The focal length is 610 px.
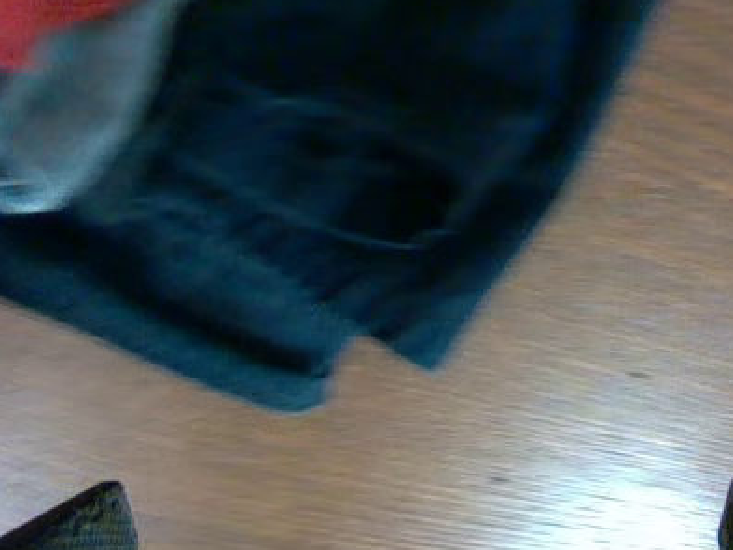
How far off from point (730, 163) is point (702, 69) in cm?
2.7

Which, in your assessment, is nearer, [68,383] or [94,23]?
[94,23]

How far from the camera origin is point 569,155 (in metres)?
0.115

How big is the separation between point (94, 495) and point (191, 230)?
0.054 metres

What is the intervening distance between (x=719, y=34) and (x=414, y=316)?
0.377 ft

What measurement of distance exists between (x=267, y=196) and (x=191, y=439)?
84 mm

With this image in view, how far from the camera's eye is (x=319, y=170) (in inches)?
4.76

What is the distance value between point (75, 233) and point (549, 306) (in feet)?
0.386

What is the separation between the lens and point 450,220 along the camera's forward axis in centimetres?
11.7

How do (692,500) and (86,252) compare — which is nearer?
(86,252)

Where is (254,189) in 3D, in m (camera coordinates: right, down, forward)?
(-0.021, -0.017, 0.122)

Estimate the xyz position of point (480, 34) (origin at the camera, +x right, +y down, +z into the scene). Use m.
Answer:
(0.022, -0.046, 0.116)

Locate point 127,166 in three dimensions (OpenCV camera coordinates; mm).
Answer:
(-46, -21, 124)

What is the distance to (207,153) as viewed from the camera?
12.1 cm

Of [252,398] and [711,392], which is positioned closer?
[252,398]

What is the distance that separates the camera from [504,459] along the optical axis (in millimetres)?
177

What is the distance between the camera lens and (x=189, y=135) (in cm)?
12.2

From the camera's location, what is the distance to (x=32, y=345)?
0.539 ft

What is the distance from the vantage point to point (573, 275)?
0.543 feet

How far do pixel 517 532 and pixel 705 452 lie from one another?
66mm

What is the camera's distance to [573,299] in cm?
16.7
